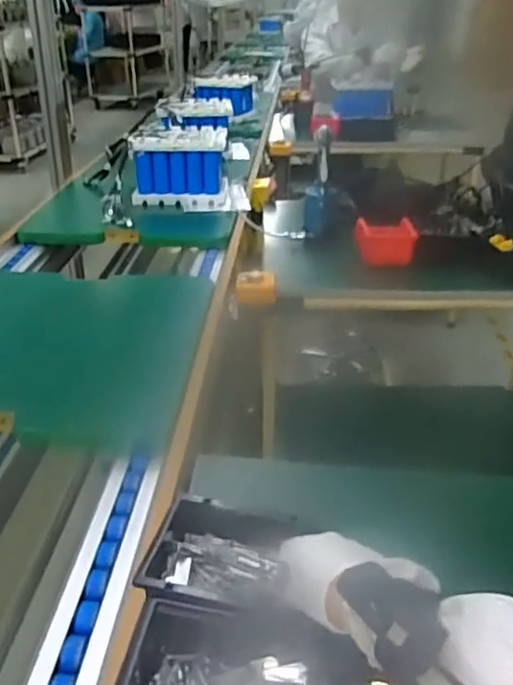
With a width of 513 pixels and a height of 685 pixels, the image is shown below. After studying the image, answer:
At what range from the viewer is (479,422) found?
174.8 centimetres

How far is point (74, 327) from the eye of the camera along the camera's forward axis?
4.395ft

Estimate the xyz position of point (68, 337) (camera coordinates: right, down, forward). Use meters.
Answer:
(-0.388, -0.011, 1.330)

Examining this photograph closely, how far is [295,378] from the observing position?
241.9 centimetres

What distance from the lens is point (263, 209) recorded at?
1.710 meters

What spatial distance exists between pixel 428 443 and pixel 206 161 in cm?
93.0

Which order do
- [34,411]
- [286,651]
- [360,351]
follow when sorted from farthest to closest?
[360,351]
[34,411]
[286,651]

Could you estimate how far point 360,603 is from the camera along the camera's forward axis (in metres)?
0.434

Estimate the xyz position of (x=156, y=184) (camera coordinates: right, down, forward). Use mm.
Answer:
(-244, -387, 1579)

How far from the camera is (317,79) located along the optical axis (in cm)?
272.5

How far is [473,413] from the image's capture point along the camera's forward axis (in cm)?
175.2

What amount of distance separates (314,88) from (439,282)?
65.42 inches

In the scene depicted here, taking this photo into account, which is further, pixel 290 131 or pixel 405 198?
pixel 290 131

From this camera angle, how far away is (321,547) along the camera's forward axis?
1.898 ft

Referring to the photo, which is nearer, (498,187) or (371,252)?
(371,252)

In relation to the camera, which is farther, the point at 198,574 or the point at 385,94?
the point at 385,94

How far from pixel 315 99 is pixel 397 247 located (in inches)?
62.85

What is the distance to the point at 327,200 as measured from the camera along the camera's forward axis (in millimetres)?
1424

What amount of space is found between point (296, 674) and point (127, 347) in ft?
3.103

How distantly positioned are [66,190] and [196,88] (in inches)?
31.27

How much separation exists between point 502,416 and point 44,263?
47.95 inches

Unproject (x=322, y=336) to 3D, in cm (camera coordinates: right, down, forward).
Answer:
(23.9, -2.4, 238.2)

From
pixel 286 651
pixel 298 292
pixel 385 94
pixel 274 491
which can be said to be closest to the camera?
pixel 286 651
